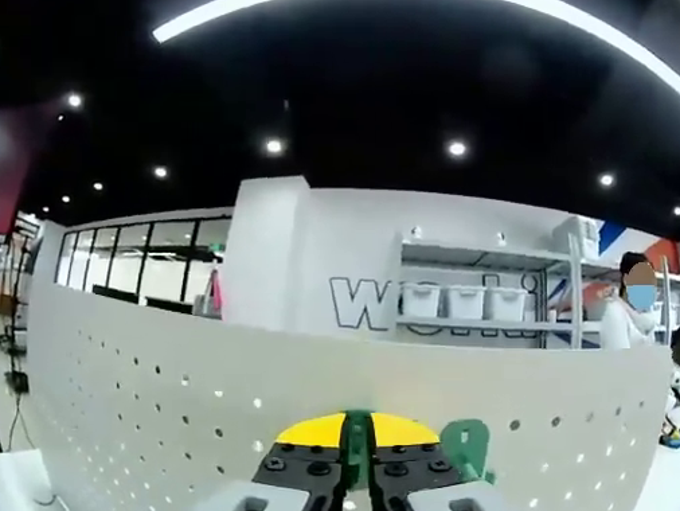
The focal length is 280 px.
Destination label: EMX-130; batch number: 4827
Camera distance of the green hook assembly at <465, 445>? 0.10 m
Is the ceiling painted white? No, it's black.
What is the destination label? EMX-130
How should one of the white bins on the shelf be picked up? Hold it by both sides and keep it level.
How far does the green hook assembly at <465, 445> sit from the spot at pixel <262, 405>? 0.10 m
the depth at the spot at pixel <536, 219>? 2.48 m
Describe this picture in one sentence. A gripper with yellow-topped jaws is in front of a pale perforated panel with a green piece by it, and behind the panel are shelves of white bins, a white wall with large outlined lettering and a person in a blue mask.
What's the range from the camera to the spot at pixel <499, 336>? 2.21 m
